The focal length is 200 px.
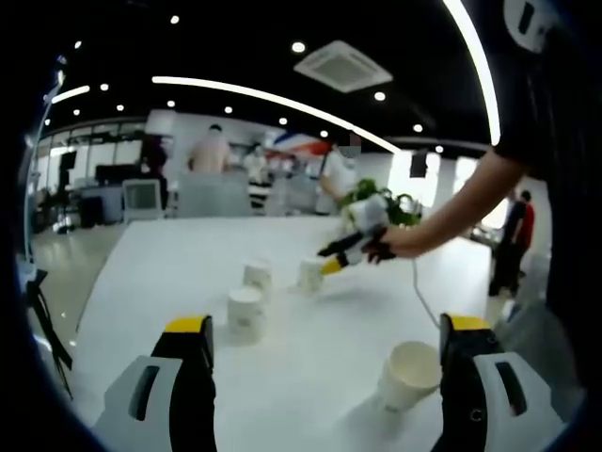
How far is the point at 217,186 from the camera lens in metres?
1.02

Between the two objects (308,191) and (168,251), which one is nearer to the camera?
(168,251)

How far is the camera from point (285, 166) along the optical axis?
5.38 metres

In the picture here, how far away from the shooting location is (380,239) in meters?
0.40

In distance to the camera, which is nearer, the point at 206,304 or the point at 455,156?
the point at 206,304

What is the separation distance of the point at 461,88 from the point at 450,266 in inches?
117.06

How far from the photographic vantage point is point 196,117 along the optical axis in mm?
3563

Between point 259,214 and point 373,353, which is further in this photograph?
point 259,214

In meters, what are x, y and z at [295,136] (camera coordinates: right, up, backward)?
(-0.779, 2.848, -5.441)

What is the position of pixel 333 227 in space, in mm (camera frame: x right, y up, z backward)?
(68, 29, -1207)

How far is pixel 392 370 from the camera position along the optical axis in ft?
0.50

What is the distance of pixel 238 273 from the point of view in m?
0.48

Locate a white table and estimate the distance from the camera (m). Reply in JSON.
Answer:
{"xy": [170, 253], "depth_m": 0.486}

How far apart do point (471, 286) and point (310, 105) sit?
450.5 cm

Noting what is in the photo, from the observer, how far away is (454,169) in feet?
14.50

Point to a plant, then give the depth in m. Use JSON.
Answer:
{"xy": [363, 189], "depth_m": 0.880}

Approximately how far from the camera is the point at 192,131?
11.865 feet

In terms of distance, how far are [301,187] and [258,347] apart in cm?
268.7

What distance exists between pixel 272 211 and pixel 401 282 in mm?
2146

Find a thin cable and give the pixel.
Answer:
(420, 298)

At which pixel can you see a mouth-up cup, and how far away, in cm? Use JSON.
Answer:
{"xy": [412, 374], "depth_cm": 16.2}
